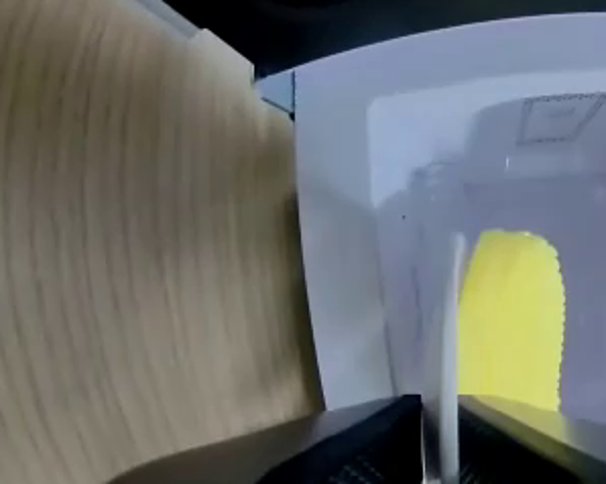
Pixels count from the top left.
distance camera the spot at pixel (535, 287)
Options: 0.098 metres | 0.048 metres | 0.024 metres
0.098 metres
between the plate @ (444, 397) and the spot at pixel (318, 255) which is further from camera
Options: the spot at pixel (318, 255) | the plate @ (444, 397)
the spot at pixel (318, 255)
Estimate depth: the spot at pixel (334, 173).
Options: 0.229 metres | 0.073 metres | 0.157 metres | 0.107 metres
0.107 metres
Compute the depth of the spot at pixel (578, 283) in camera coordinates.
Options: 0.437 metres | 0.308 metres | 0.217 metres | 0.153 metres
0.217 metres
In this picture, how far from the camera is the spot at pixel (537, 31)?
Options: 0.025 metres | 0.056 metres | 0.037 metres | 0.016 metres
0.056 metres
